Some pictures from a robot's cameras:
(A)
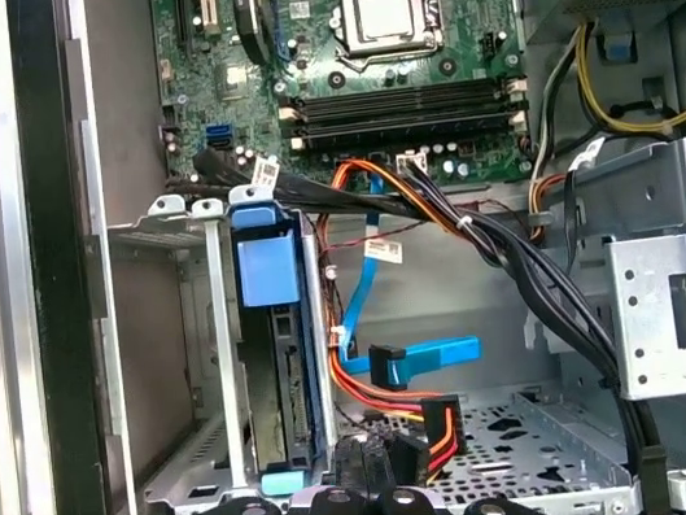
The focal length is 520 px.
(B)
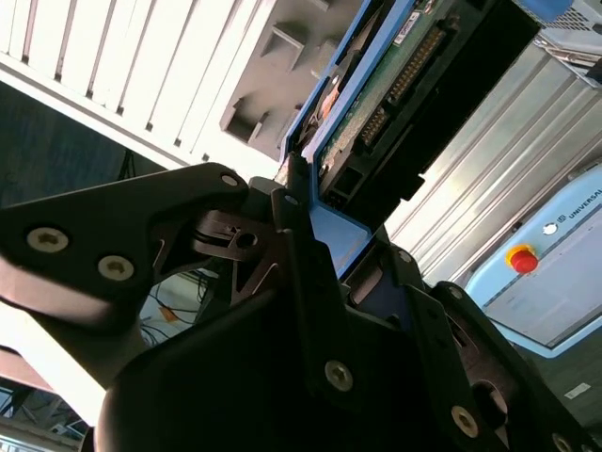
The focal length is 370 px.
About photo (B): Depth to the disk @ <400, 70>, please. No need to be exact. 0.12 meters.
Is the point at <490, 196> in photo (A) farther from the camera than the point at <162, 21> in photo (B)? No.
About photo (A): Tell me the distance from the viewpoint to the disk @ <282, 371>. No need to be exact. 0.21 meters.
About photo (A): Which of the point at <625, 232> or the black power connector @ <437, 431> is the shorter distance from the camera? The black power connector @ <437, 431>.
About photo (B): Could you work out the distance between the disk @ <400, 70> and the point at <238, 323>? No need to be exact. 0.09 meters.
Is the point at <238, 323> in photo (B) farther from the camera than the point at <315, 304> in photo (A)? No.
